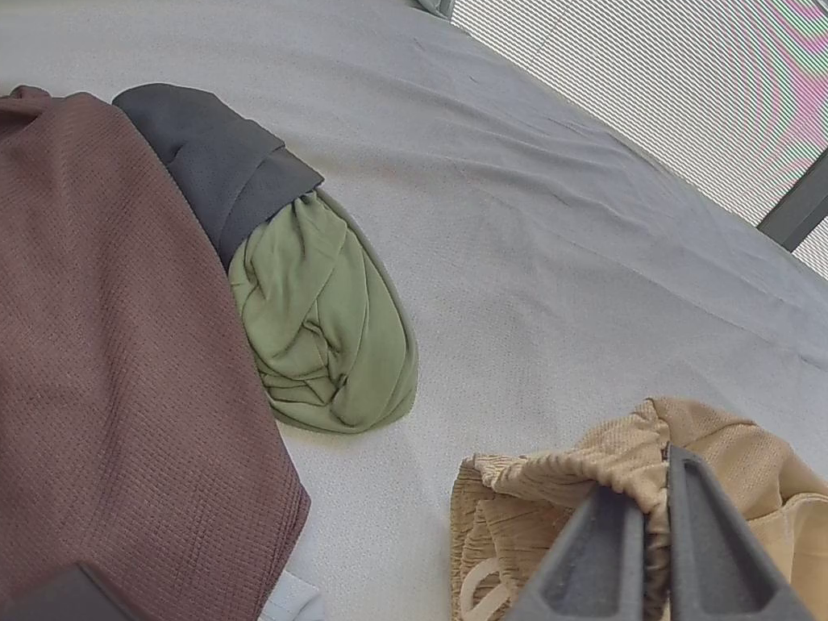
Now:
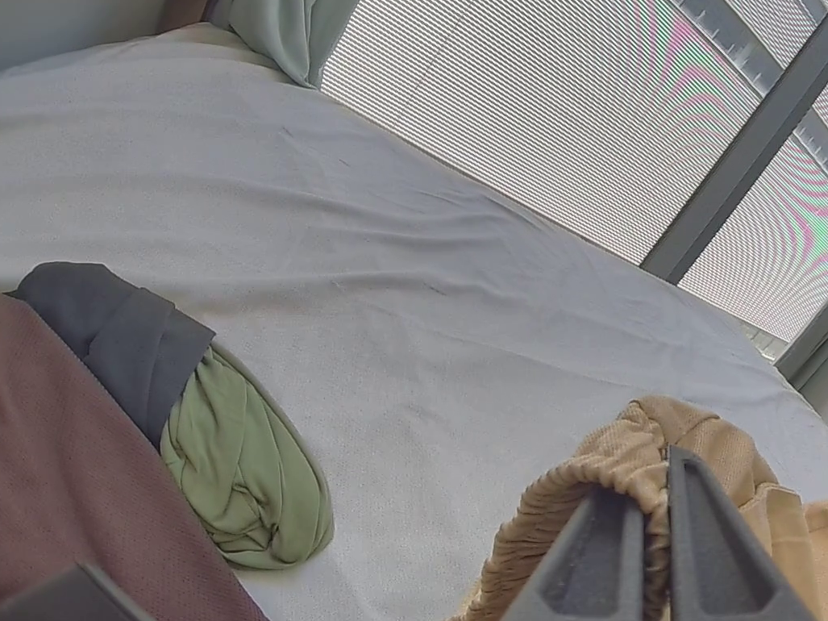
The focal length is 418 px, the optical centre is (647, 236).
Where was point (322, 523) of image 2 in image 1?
[401, 389]
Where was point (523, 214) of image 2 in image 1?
[640, 164]
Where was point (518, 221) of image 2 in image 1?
[635, 169]
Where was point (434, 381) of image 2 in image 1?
[549, 280]
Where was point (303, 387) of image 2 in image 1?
[410, 252]
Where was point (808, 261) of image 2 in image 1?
out of view
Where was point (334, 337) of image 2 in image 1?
[450, 216]
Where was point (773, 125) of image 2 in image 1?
out of view
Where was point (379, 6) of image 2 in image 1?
out of view
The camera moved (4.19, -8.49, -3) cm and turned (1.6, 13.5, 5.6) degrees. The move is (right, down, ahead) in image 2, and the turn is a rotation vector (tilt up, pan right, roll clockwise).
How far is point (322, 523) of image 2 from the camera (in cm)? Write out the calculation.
Match in image 1: (401, 389)
Lens distortion: too large to triangulate
Depth: about 19.3 cm
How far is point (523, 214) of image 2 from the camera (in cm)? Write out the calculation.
Match in image 1: (640, 164)
Lens distortion: small
Corrected for the turn = (640, 164) rotated by (-1.6, -13.5, -5.6) degrees = (533, 180)
Parallax in y = 180 - 214 = -34 px
Pixels from centre = 180 - 236 = -56 px
Depth = (focal length * move down - pixels from centre * move ahead) / parallax = (418 * (-8.49) - (-56) * (-3)) / (-34) = (-3548.82 - 168) / (-34) = -3716.82 / (-34) = 109.3 cm
